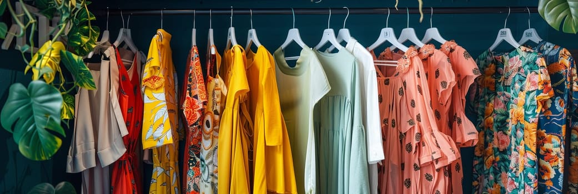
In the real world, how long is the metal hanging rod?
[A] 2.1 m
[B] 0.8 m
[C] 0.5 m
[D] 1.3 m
[A]
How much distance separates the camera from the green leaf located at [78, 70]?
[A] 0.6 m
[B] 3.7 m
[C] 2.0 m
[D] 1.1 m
[C]
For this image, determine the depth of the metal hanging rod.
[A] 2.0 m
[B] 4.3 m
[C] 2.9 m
[C]
